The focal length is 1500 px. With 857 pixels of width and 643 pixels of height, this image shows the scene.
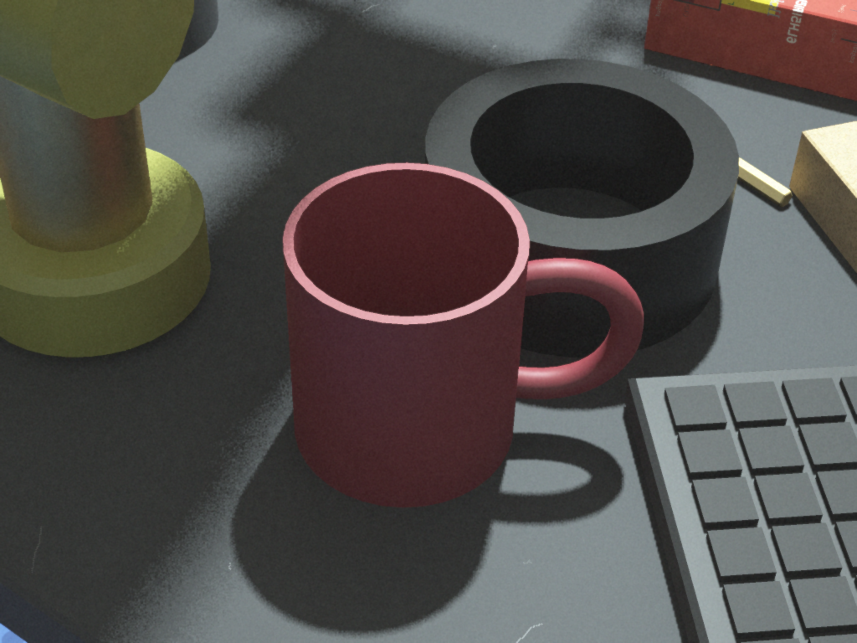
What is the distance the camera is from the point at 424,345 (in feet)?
1.338

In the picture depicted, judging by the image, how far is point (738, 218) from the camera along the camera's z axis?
55.8 centimetres

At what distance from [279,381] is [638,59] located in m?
0.236

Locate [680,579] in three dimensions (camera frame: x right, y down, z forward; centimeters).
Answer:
(7.2, 7.3, 42.5)

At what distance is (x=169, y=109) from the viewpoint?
601 millimetres

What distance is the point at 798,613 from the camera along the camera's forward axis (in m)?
0.412

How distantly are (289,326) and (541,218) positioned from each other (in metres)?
0.095

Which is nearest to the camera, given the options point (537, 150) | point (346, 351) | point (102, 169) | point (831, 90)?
point (346, 351)

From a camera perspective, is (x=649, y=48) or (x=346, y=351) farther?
(x=649, y=48)

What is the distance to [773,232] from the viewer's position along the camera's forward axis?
1.814 feet

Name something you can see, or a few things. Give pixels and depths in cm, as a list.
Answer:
- mug (434, 372): 41.6 cm

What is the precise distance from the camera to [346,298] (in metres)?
0.479

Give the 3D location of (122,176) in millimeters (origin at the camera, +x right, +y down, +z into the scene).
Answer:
(-97, -46, 475)

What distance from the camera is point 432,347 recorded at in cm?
40.9

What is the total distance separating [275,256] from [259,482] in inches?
4.16

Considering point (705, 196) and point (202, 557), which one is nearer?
point (202, 557)

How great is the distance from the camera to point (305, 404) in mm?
447

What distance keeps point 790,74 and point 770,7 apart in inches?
1.24
